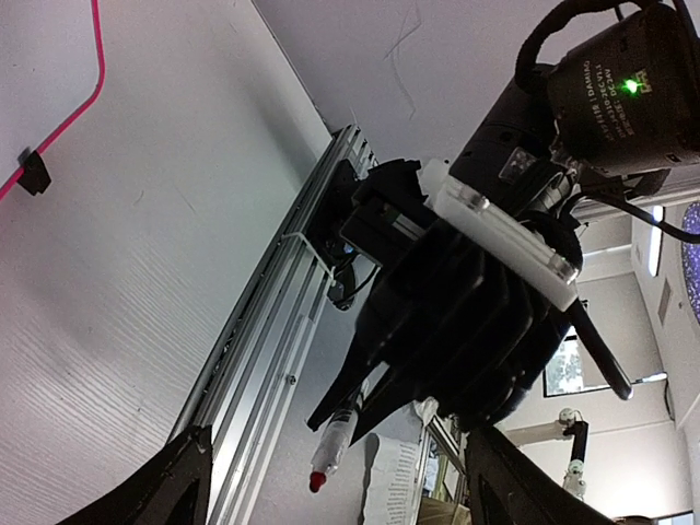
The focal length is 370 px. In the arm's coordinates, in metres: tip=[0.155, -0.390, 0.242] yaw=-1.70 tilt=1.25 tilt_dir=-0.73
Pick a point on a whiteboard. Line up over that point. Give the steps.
Whiteboard: pixel (51, 59)
Going straight down, the gripper lands at: (338, 449)
Gap right in the picture ≈ -0.108 m
Gap up in the picture ≈ 0.209 m
Picture right, in the arm's axes = (cos(yaw), sin(yaw)) = (cos(-1.70), sin(-1.70)) = (-0.129, -0.992)
Picture up, in the arm's axes = (-sin(yaw), cos(yaw)) = (0.992, -0.129)
Move = gap right × picture right + gap up × picture up = -0.108 × (-0.129, -0.992) + 0.209 × (0.992, -0.129) = (0.221, 0.080) m
Target = tip + move = (0.155, -0.390) + (0.221, 0.080) = (0.376, -0.310) m
Distance to move = √(0.221² + 0.080²) = 0.235 m
Already lined up (within 0.02 m)? 0.235 ≥ 0.02, so no
